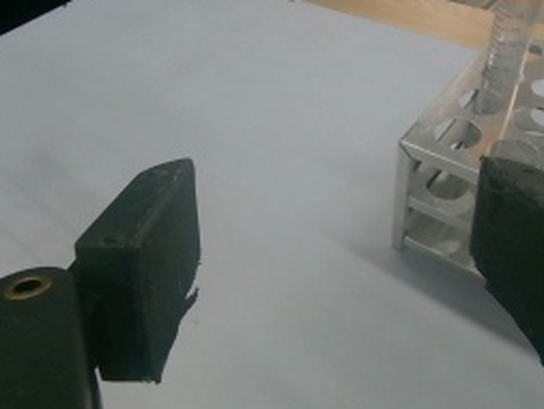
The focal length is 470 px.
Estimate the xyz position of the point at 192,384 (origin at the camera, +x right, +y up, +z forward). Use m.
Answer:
(-0.034, -0.078, 0.208)

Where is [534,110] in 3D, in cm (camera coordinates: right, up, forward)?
(10.9, 3.9, 18.5)

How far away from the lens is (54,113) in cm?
35.8

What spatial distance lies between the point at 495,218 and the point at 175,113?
28.7 centimetres

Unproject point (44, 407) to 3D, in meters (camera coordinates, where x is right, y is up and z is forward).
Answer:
(-0.024, -0.022, 0.052)

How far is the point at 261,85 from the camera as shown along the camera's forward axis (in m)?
0.35

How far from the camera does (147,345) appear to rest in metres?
0.07

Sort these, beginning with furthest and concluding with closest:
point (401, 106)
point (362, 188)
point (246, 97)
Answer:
point (246, 97)
point (401, 106)
point (362, 188)

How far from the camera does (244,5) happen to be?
43.7 centimetres

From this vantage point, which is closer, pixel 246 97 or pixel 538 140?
pixel 538 140

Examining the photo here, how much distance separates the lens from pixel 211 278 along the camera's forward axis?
24.3cm

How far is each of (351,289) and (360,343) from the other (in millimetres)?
28

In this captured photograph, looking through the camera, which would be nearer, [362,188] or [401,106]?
[362,188]

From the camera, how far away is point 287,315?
0.22 metres

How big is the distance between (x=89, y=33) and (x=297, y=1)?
0.19m

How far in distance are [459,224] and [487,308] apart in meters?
0.05

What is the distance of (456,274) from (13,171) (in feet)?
0.93

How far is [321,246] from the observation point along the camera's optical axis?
0.810 ft

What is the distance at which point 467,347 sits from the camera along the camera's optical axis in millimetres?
200

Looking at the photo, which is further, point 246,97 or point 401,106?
point 246,97

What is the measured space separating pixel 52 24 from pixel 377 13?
1.022 ft

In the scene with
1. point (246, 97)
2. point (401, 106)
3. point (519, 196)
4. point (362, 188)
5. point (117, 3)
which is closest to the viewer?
point (519, 196)

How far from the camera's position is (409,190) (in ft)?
0.67
